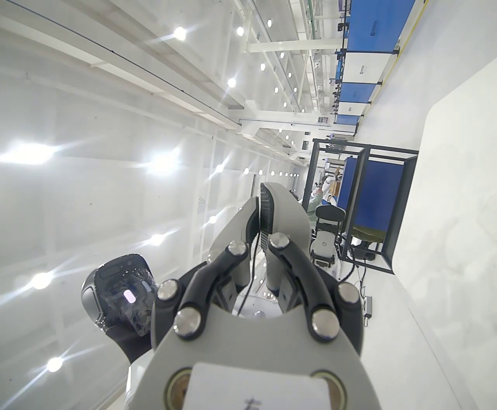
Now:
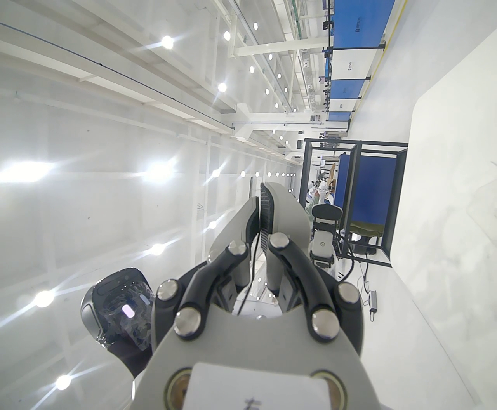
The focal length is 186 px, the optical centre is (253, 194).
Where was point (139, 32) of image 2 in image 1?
[152, 22]
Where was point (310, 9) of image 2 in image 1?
[325, 10]
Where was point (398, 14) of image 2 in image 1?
[415, 21]
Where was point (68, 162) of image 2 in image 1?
[74, 147]
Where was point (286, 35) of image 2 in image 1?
[299, 34]
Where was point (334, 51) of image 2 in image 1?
[347, 53]
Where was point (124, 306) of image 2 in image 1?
[125, 291]
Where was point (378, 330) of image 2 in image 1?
[372, 334]
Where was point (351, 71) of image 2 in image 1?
[362, 74]
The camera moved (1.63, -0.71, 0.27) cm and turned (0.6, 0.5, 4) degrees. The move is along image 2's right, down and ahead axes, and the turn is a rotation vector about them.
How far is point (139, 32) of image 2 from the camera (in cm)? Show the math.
In image 1: (152, 22)
Lens distortion: too large to triangulate
Estimated depth ≈ 264.4 cm
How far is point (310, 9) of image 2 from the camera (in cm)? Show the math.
In image 1: (325, 10)
Lens distortion: too large to triangulate
Estimated depth ≈ 426.2 cm
